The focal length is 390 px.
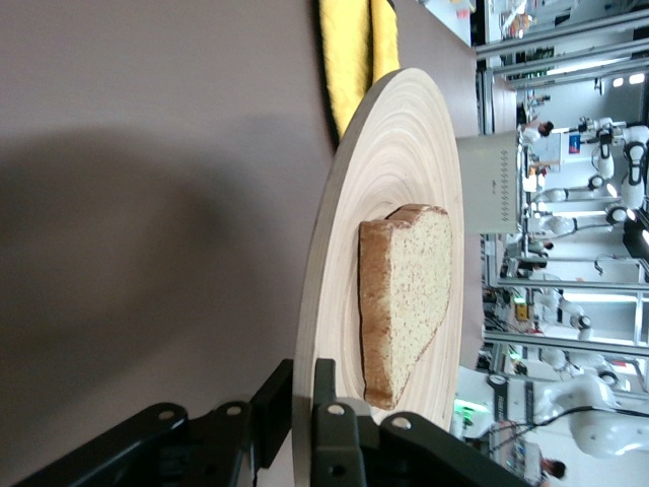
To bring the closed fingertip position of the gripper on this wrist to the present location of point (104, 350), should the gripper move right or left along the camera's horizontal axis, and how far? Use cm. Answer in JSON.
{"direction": "left", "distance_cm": 11.4}

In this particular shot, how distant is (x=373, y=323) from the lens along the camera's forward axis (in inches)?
8.69

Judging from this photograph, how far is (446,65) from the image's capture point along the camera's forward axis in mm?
1049

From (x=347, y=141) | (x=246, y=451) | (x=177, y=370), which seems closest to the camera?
(x=246, y=451)

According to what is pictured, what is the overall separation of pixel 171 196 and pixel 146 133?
42mm

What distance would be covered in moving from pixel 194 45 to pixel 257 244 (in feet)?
0.52

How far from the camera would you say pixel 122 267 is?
0.747 feet

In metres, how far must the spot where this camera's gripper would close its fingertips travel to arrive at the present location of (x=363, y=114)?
0.13

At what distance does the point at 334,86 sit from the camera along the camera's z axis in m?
0.44

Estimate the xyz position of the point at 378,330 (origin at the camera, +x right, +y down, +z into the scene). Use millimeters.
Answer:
(29, 46, 221)

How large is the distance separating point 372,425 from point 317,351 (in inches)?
1.32

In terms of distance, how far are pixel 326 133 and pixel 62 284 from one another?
1.053ft

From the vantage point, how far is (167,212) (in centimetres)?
25.6

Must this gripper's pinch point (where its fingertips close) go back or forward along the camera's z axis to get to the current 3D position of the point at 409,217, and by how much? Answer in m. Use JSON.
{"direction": "forward", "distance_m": 0.078}

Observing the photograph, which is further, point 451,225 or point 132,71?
point 451,225

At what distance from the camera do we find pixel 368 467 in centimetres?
10.9

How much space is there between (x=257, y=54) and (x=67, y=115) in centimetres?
18.4

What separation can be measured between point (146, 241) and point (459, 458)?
21.3 cm

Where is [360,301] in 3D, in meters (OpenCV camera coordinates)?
(0.018, 0.030, 0.221)

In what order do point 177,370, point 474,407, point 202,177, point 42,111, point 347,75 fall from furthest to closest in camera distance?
point 474,407 > point 347,75 > point 202,177 > point 177,370 > point 42,111

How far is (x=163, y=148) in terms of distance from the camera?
0.25 metres

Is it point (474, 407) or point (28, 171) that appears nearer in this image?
point (28, 171)

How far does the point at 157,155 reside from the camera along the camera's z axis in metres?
0.25

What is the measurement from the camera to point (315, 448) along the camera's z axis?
0.305ft

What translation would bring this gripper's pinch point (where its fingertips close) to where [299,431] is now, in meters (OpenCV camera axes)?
(0.001, 0.000, -0.032)

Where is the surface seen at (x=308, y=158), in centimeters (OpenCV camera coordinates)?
(-2.0, -9.4, 41.5)

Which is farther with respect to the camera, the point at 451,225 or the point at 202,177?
the point at 451,225
